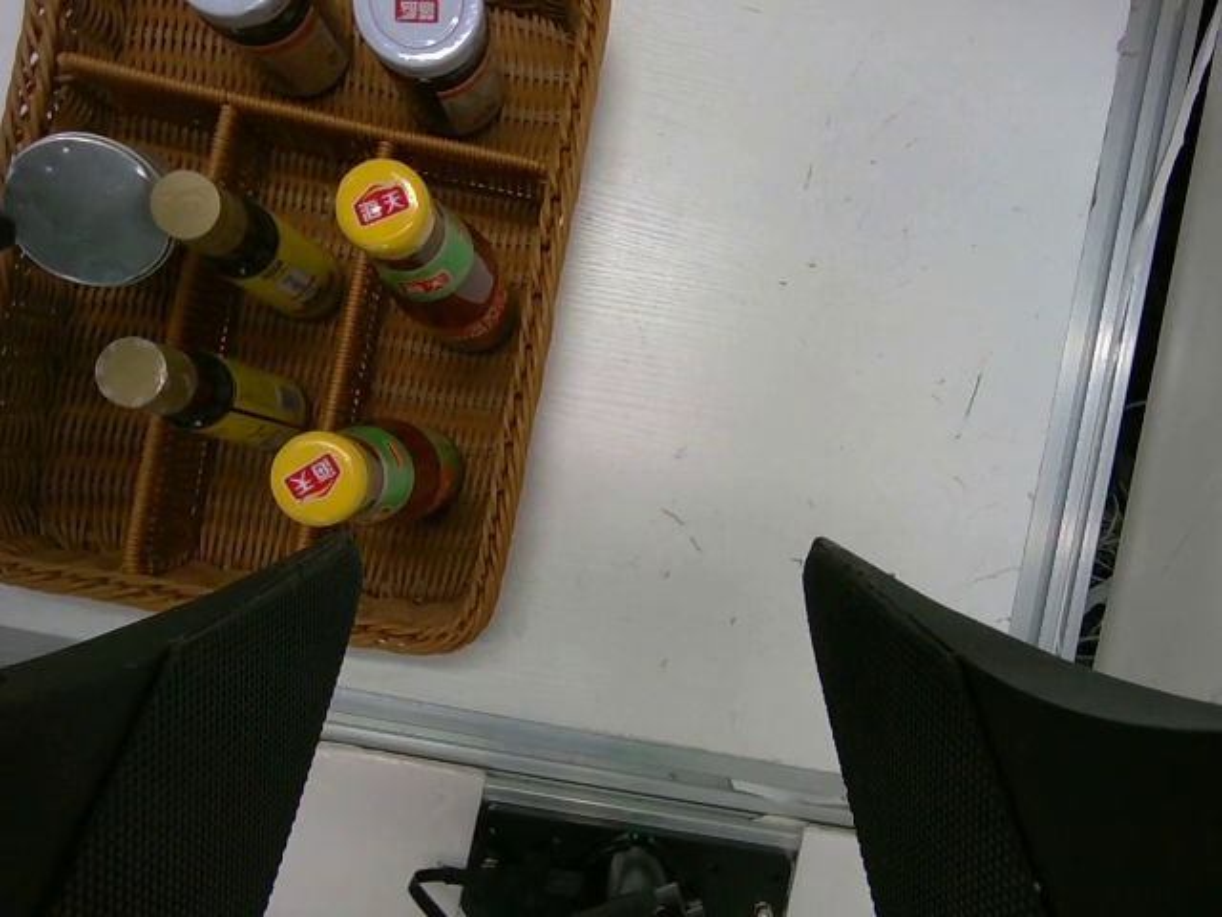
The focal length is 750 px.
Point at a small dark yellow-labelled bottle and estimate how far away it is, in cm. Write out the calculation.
Pixel: (249, 243)
Endpoints: (226, 275), (269, 212)
Size in pixels = sqrt((269 - 226)**2 + (275 - 212)**2) = 76 px
Physical size ~ 3.5 cm
Distance = focal length * physical size / size in pixels = 750 * 3.5 / 76 = 34.5 cm
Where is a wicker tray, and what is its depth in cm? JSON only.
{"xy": [83, 501], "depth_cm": 43.6}
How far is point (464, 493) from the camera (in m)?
0.45
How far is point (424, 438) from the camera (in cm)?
35.6
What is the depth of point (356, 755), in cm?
45.0
